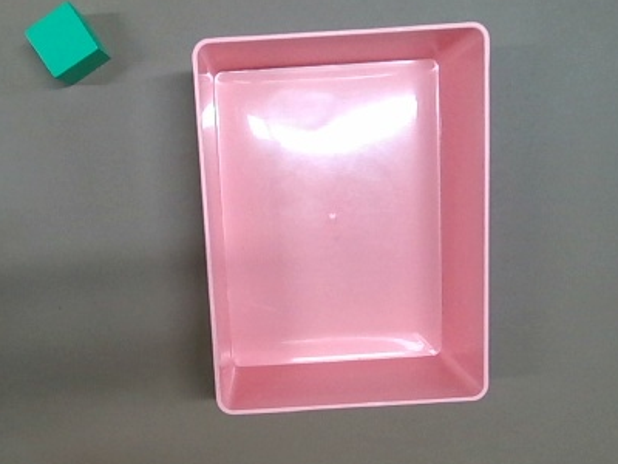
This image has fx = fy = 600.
To push the green cube @ column 67, row 44 off the nearer of the photo's left and right edges, which side of it do I poke, right or left?
right

If the green cube @ column 67, row 44 were nudged away from the picture's centre line, which way would it travel, right or left?
left

